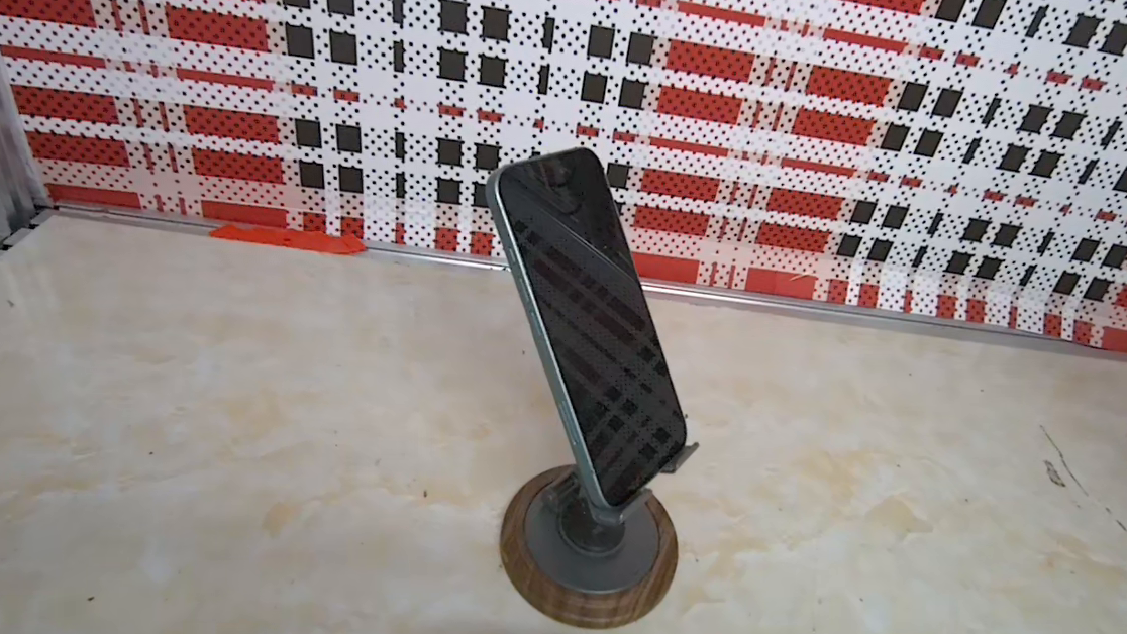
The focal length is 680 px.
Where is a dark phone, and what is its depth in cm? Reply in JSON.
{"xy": [573, 262], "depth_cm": 30.0}
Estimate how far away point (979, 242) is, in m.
0.632
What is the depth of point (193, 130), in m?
0.534
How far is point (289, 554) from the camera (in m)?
0.329
